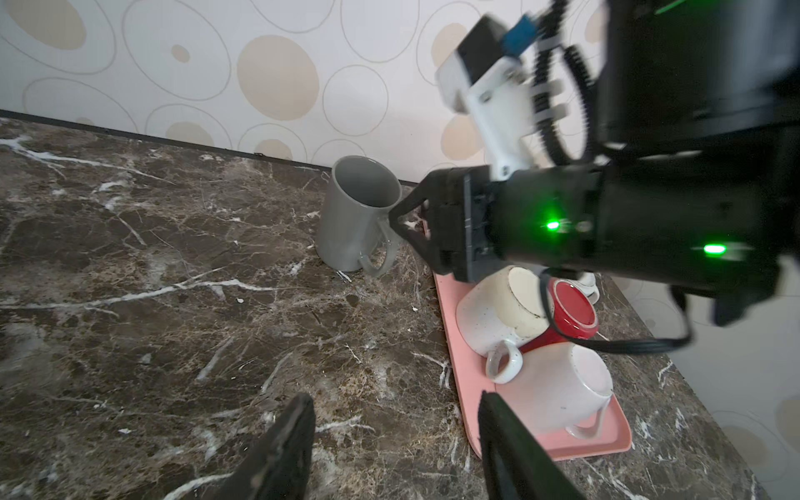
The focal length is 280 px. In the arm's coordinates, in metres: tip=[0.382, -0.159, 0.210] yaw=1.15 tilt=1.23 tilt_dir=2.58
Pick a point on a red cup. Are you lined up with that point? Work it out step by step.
Red cup: at (574, 309)
Spot straight below the gripper: (302, 479)
Offset right in the picture ≈ 0.298 m
Offset up in the picture ≈ 0.165 m
Picture right, in the arm's axes = (cos(yaw), sin(yaw)) = (cos(1.15), sin(1.15)) = (0.408, 0.913)
Picture up, in the arm's axes = (-sin(yaw), cos(yaw)) = (-0.913, 0.408)
Move = offset right * picture right + offset up * picture up = 0.298 * (0.408, 0.913) + 0.165 * (-0.913, 0.408) = (-0.029, 0.339) m
Goal = tip + move = (0.382, -0.159) + (-0.029, 0.339) = (0.353, 0.180) m
Length of the move = sqrt((-0.029)^2 + 0.339^2) = 0.340 m
Lined up (within 0.02 m)? 0.340 >= 0.02, so no
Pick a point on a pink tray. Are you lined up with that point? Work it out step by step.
Pink tray: at (454, 344)
Spot straight below the gripper: (302, 479)
Offset right in the picture ≈ 0.164 m
Offset up in the picture ≈ 0.135 m
Picture right, in the arm's axes = (cos(yaw), sin(yaw)) = (cos(1.15), sin(1.15)) = (0.408, 0.913)
Picture up, in the arm's axes = (-sin(yaw), cos(yaw)) = (-0.913, 0.408)
Move = offset right * picture right + offset up * picture up = 0.164 * (0.408, 0.913) + 0.135 * (-0.913, 0.408) = (-0.056, 0.205) m
Goal = tip + move = (0.382, -0.159) + (-0.056, 0.205) = (0.326, 0.046) m
Length of the move = sqrt((-0.056)^2 + 0.205^2) = 0.213 m
Lined up (within 0.02 m)? 0.213 >= 0.02, so no
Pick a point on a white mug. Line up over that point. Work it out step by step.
White mug: at (559, 389)
Spot straight below the gripper: (302, 479)
Offset right in the picture ≈ 0.228 m
Offset up in the picture ≈ 0.066 m
Picture right, in the arm's axes = (cos(yaw), sin(yaw)) = (cos(1.15), sin(1.15)) = (0.408, 0.913)
Picture up, in the arm's axes = (-sin(yaw), cos(yaw)) = (-0.913, 0.408)
Move = offset right * picture right + offset up * picture up = 0.228 * (0.408, 0.913) + 0.066 * (-0.913, 0.408) = (0.033, 0.235) m
Goal = tip + move = (0.382, -0.159) + (0.033, 0.235) = (0.415, 0.076) m
Length of the move = sqrt(0.033^2 + 0.235^2) = 0.237 m
Already lined up (within 0.02 m)? 0.237 >= 0.02, so no
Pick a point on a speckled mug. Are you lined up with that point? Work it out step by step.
Speckled mug: at (488, 320)
Spot straight below the gripper: (302, 479)
Offset right in the picture ≈ 0.175 m
Offset up in the picture ≈ 0.138 m
Picture right, in the arm's axes = (cos(yaw), sin(yaw)) = (cos(1.15), sin(1.15)) = (0.408, 0.913)
Picture up, in the arm's axes = (-sin(yaw), cos(yaw)) = (-0.913, 0.408)
Move = offset right * picture right + offset up * picture up = 0.175 * (0.408, 0.913) + 0.138 * (-0.913, 0.408) = (-0.055, 0.216) m
Goal = tip + move = (0.382, -0.159) + (-0.055, 0.216) = (0.327, 0.057) m
Length of the move = sqrt((-0.055)^2 + 0.216^2) = 0.223 m
Lined up (within 0.02 m)? 0.223 >= 0.02, so no
